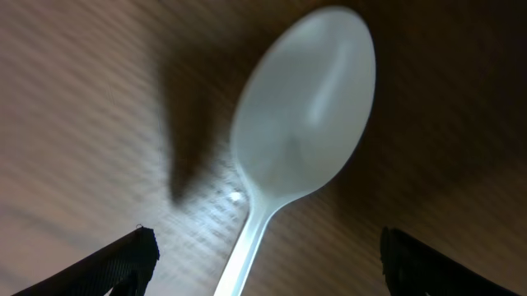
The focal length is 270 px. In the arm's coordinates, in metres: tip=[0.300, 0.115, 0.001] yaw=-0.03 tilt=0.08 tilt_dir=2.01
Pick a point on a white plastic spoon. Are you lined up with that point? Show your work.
White plastic spoon: at (302, 113)
Spot straight below the gripper: (264, 221)
Error right in the image ≈ 0.012 m
Error up in the image ≈ 0.045 m
Image right, in the arm's axes = (cos(yaw), sin(yaw)) = (cos(-0.03), sin(-0.03)) = (1.000, -0.030)
Image up, in the arm's axes = (-sin(yaw), cos(yaw)) = (0.030, 1.000)
Move = error right × image right + error up × image up = 0.012 × (1.000, -0.030) + 0.045 × (0.030, 1.000) = (0.013, 0.045) m
New position = tip + move = (0.300, 0.115) + (0.013, 0.045) = (0.313, 0.160) m
Distance to move = √(0.013² + 0.045²) = 0.047 m
Lined up (within 0.02 m)? 0.047 ≥ 0.02, so no
